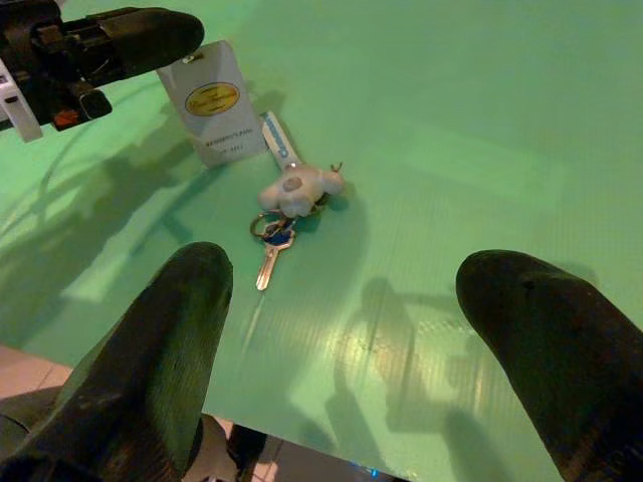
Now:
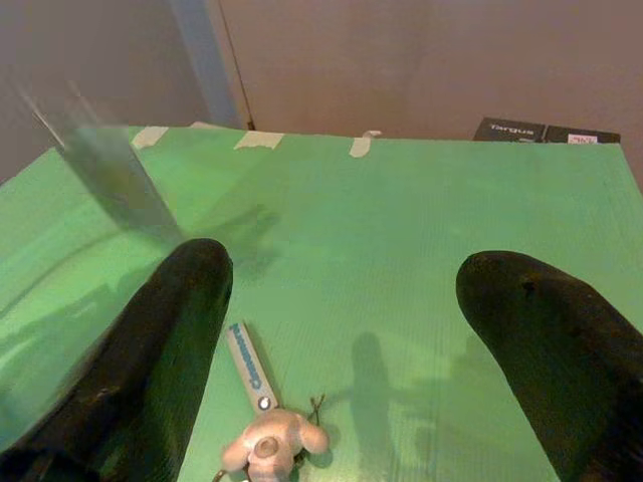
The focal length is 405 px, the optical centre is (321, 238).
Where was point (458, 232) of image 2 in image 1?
[475, 30]
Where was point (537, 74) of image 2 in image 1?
out of view
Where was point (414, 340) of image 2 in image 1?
[423, 119]
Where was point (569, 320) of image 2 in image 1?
on the gripper
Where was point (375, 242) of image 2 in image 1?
[393, 44]
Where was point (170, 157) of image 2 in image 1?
out of view
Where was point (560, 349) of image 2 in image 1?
on the gripper
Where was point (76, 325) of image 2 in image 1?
[130, 124]
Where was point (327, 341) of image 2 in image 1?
[345, 123]
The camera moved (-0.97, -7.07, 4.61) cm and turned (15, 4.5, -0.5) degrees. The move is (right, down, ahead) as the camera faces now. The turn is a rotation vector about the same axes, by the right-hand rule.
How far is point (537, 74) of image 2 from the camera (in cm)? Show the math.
In image 1: out of view, so can't triangulate
Estimated depth ≈ 62.8 cm
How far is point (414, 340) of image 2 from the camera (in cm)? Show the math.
In image 1: (423, 119)
Lens distortion: small
Corrected for the turn = (423, 119) rotated by (-15, -4.5, 0.5) degrees = (387, 230)
Parallax in y = 230 - 340 = -110 px
Pixels from centre = 230 - 238 = -8 px
Depth = (focal length * move down - pixels from centre * move ahead) / parallax = (405 * (-7.07) - (-8) * 4.61) / (-110) = (-2863.35 - (-36.88)) / (-110) = -2826.47 / (-110) = 25.7 cm
